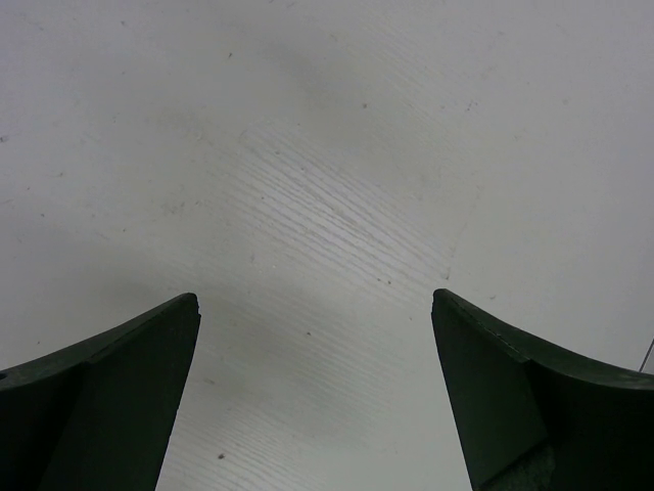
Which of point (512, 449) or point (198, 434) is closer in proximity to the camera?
point (512, 449)

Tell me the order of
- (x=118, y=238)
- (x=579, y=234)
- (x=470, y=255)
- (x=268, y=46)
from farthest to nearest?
1. (x=579, y=234)
2. (x=470, y=255)
3. (x=268, y=46)
4. (x=118, y=238)

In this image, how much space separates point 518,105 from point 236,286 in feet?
0.756

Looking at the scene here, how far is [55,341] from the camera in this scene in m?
0.216

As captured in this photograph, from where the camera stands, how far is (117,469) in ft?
0.303

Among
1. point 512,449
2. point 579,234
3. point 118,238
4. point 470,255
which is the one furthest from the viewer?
point 579,234

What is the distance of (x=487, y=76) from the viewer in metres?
0.279

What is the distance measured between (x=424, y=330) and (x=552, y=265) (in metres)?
0.109

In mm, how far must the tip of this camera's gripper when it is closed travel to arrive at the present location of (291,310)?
99

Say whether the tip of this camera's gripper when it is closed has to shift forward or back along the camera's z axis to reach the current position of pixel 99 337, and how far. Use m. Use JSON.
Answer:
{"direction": "back", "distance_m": 0.047}

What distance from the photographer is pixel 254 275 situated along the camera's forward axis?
24.1 cm

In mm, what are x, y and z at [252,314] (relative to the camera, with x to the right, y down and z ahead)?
(-45, 39, 240)

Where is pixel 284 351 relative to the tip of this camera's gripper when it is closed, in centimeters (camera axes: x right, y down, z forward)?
(-2.2, 4.3, 9.5)

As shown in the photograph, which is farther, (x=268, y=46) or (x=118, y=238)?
(x=268, y=46)

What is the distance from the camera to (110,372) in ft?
0.296

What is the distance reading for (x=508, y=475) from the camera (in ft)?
0.282

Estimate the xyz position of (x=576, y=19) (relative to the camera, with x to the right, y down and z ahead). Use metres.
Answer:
(0.185, -0.170, 0.297)

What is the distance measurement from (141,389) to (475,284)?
225 mm

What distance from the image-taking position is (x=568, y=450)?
0.064 m

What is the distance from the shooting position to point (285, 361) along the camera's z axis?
0.244m

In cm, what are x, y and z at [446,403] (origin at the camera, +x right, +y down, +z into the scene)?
(7.8, 10.3, 26.7)

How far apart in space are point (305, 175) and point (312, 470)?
18.1cm

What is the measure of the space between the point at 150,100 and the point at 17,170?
0.259 ft

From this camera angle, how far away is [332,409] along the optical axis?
25.0cm

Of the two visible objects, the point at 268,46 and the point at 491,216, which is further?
the point at 491,216

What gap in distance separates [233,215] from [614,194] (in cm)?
28.0

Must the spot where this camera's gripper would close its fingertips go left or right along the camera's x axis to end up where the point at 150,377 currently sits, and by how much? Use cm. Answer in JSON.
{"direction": "left", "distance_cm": 4.3}
